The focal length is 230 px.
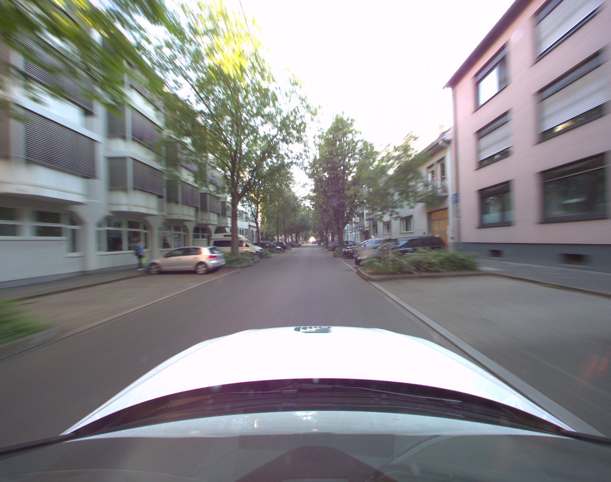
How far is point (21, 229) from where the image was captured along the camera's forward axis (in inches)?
361

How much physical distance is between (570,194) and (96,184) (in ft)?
70.3

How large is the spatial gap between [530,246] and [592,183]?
8.82ft

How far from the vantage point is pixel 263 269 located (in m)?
13.1

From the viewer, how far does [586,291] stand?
211 inches

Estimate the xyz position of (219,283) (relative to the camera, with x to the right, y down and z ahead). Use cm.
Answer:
(-356, 173, 904)

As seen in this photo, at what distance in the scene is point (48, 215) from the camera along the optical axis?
11.7 meters

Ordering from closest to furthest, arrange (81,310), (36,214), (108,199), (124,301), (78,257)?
(81,310) < (124,301) < (36,214) < (78,257) < (108,199)

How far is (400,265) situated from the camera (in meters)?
8.53

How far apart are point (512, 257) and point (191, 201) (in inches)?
832

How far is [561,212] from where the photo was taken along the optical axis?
8221mm

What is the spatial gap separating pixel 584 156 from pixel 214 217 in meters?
24.5

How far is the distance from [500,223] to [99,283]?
17740 mm

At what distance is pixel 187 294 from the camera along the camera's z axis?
744 cm

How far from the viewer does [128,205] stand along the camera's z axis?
503 inches

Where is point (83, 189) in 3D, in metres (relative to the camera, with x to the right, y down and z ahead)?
(-9.86, -2.16, 9.96)

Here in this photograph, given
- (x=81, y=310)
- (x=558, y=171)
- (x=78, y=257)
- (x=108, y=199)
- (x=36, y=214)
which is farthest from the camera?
(x=108, y=199)

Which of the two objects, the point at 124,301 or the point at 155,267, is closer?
the point at 124,301

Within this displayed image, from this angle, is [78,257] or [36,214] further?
[78,257]

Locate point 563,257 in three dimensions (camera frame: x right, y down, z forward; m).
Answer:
(8.96, 0.62, 8.07)

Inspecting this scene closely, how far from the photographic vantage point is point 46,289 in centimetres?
800

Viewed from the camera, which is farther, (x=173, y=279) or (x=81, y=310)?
(x=173, y=279)

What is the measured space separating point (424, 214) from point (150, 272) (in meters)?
18.6
